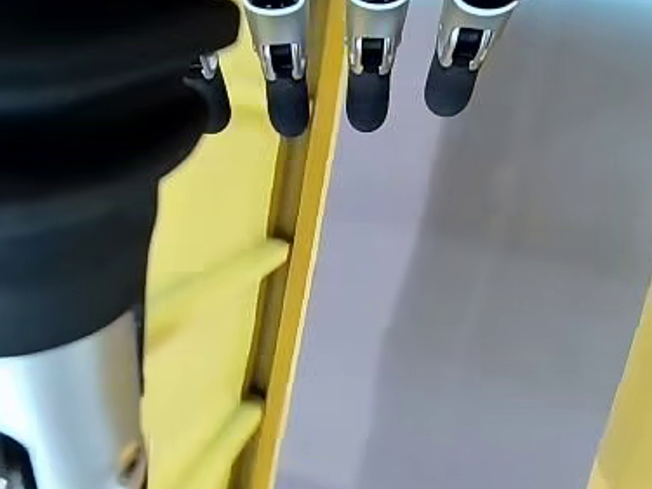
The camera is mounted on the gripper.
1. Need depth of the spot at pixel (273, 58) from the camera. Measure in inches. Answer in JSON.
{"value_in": 6.1}
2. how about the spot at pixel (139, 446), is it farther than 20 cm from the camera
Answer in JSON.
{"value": false}
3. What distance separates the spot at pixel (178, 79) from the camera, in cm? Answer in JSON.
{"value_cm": 6.3}
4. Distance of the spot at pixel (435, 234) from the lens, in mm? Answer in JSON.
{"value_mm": 888}
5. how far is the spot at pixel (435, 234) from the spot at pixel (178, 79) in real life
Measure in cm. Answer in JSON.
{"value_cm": 84.7}
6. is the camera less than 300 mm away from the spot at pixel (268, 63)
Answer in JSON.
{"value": true}
